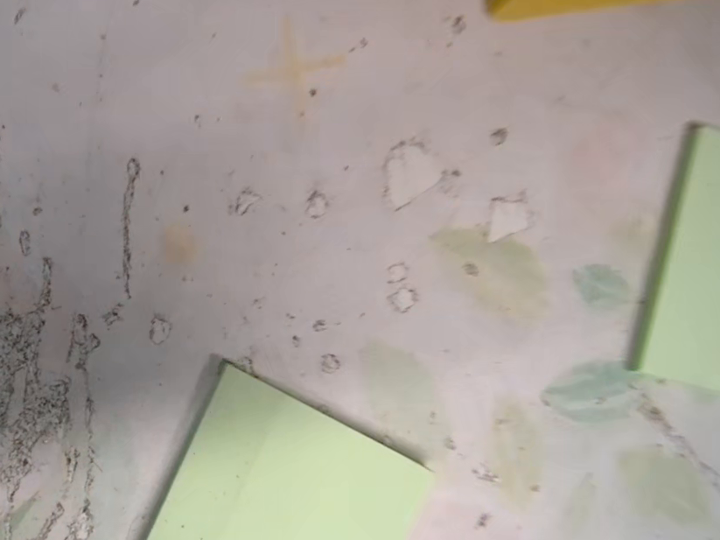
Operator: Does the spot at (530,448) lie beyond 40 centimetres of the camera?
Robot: No
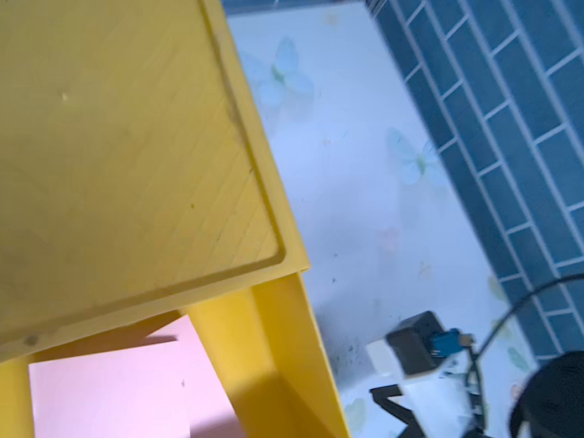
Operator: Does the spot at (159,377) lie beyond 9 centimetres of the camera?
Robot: Yes
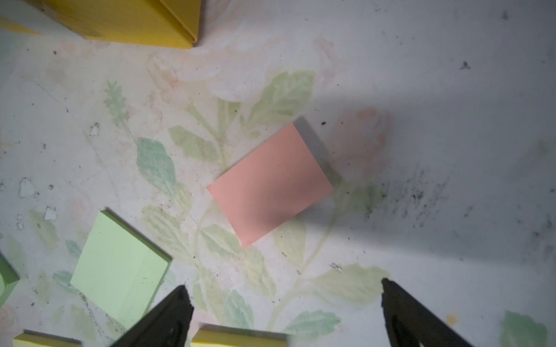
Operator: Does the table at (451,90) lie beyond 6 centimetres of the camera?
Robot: Yes
